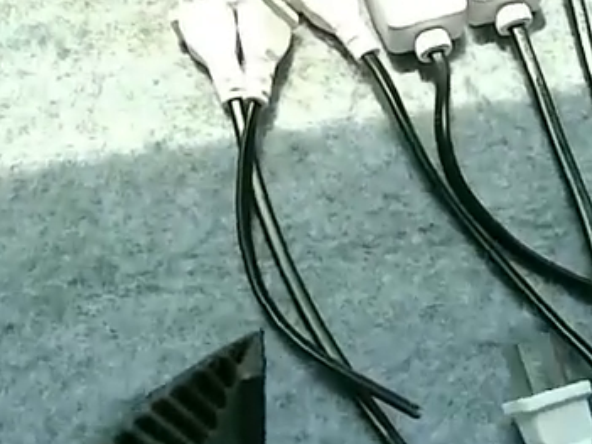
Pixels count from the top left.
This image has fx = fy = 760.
Measured from the camera, the spot at (279, 324) is 22 cm away.
Seen from the camera, of the spot at (589, 201) and the spot at (31, 129) the further one is the spot at (31, 129).
The camera depth at the spot at (447, 213) is 24 cm.
The distance between the lens and the spot at (265, 247) is 24 cm.
The direct distance between the spot at (589, 201) and the spot at (265, 247) works out to 10 cm.
Seen from the camera, the spot at (466, 407) lies at a depth of 21 cm.
The spot at (56, 394) has a depth from the camera of 23 cm.
